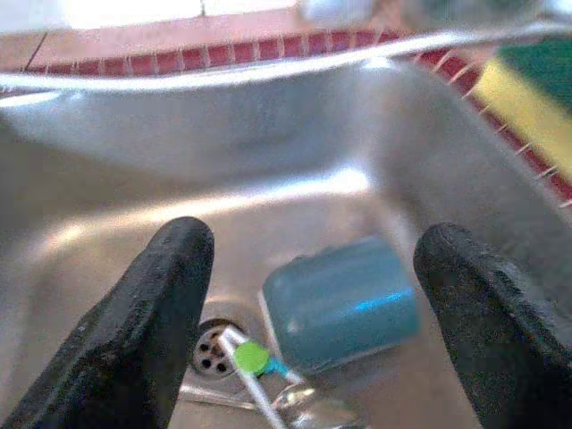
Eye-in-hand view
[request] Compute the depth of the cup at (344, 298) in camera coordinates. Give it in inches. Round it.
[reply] 9 inches
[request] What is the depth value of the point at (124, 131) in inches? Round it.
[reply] 11 inches
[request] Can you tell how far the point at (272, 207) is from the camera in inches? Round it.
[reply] 14 inches
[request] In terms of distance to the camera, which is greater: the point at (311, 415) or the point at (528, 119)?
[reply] the point at (311, 415)
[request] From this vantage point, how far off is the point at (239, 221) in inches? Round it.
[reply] 13 inches
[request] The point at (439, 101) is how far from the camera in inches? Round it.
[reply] 10 inches
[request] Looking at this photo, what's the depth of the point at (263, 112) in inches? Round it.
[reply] 11 inches
